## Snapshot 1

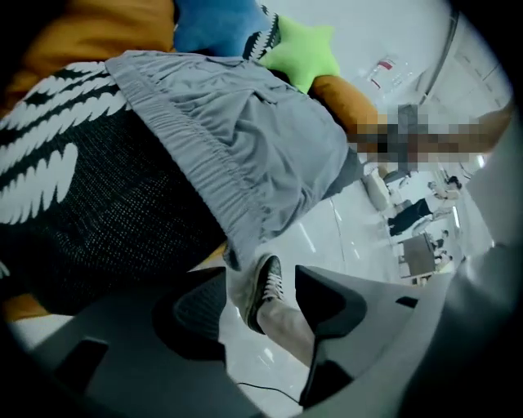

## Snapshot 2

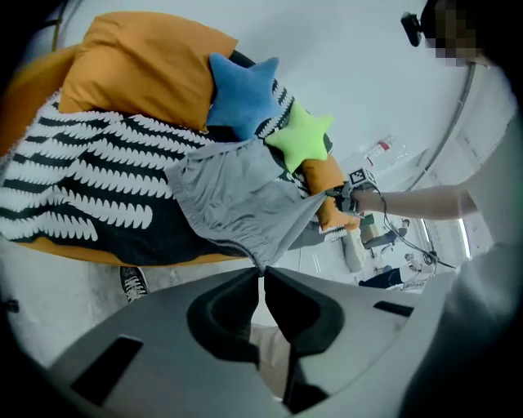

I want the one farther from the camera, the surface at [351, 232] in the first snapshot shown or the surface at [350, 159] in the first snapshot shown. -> Looks like the surface at [351, 232] in the first snapshot shown.
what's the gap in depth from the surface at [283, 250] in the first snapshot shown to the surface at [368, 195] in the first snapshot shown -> 46.0 inches behind.
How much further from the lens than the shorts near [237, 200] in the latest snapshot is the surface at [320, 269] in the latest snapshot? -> Something like 34.5 inches.
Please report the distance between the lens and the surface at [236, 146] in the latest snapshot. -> I'd say 17.3 inches.
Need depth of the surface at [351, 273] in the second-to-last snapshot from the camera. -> Roughly 29.2 inches from the viewpoint.
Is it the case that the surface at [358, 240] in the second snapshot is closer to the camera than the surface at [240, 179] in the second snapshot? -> No.
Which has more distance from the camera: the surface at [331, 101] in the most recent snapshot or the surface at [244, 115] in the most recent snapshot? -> The surface at [331, 101] in the most recent snapshot is further away.
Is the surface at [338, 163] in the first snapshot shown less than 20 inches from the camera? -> Yes.
